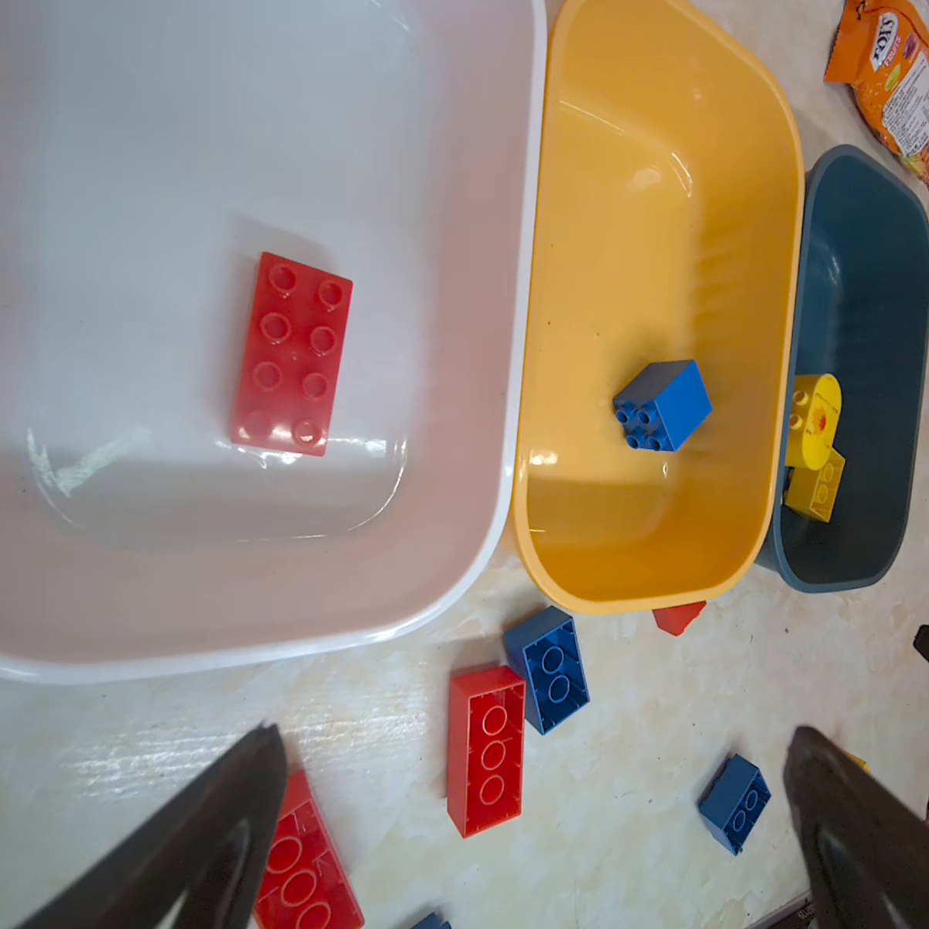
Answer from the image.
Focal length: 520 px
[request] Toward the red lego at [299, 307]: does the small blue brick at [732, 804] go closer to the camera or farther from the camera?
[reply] Closer.
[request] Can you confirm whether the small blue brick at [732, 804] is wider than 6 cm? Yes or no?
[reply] No.
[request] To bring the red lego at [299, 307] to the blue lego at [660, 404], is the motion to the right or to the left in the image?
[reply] Right.
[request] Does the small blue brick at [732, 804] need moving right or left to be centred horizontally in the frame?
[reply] Left.
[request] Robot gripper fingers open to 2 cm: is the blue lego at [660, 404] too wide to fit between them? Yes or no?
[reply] Yes.
